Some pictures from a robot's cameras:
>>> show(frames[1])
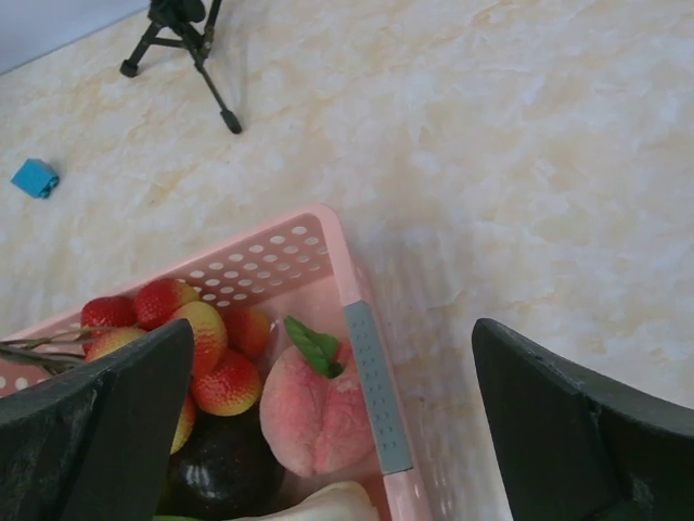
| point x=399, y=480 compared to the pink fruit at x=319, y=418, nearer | point x=399, y=480 |
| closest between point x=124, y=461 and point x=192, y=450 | point x=124, y=461 |
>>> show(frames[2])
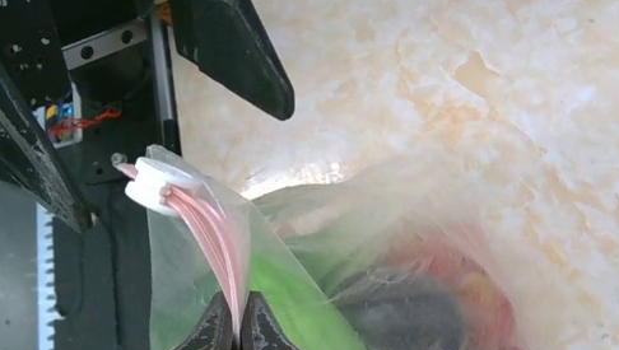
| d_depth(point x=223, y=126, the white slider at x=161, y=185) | 335 mm |
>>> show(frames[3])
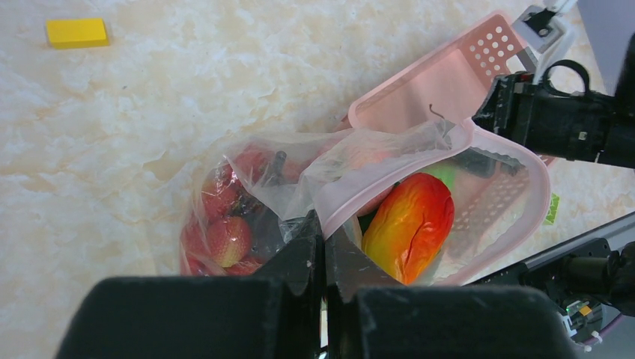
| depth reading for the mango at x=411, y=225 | 219 mm |
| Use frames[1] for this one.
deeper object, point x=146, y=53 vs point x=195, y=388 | point x=146, y=53 |
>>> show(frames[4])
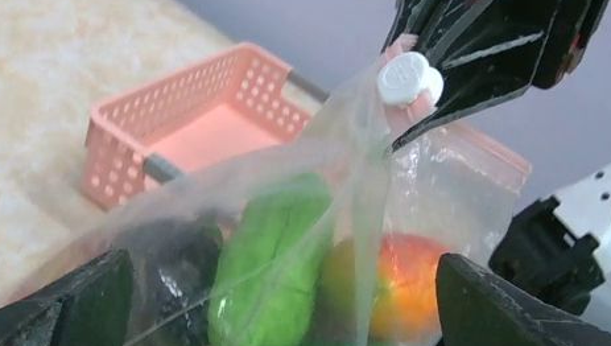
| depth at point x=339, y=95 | 164 mm |
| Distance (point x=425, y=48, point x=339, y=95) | 39 mm |
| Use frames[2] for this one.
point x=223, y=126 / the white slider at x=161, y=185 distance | 340 mm |
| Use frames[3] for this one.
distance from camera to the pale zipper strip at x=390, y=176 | 130 mm |
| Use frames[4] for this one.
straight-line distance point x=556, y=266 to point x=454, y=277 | 362 mm |
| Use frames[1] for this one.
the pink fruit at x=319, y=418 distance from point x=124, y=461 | 145 mm |
